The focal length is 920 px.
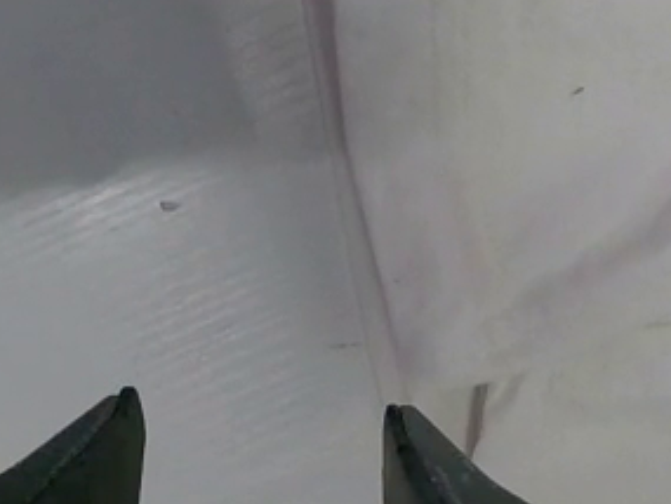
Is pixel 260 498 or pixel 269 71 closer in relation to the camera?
pixel 269 71

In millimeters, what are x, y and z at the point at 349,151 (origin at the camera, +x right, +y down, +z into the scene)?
(3, -21, 201)

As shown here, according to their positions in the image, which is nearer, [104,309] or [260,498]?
[104,309]

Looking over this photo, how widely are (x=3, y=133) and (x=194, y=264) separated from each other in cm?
4.9

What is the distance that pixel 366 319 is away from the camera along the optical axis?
222mm

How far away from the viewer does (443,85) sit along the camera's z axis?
19.7 cm

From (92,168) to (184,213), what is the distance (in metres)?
0.022

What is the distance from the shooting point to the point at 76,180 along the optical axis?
0.188m

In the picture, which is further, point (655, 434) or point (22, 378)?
point (655, 434)

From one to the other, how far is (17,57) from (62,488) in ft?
0.334

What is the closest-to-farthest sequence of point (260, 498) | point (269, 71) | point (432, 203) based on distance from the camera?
point (269, 71) < point (432, 203) < point (260, 498)

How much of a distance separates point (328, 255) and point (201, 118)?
1.74 inches

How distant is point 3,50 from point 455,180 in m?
0.098

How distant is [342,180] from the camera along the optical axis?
20.4 cm

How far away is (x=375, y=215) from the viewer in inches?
8.22

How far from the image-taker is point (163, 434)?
0.223 metres

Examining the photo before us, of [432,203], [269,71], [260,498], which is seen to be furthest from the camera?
[260,498]

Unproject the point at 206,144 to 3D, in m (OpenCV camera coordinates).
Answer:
(-0.027, -0.022, 0.192)

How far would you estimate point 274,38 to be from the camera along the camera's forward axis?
7.29 inches

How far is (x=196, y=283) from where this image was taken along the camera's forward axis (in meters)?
0.206

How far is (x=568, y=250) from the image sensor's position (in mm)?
222

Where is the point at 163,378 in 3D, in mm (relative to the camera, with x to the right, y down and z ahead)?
(-41, 30, 215)

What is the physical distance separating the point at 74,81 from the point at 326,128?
0.172ft
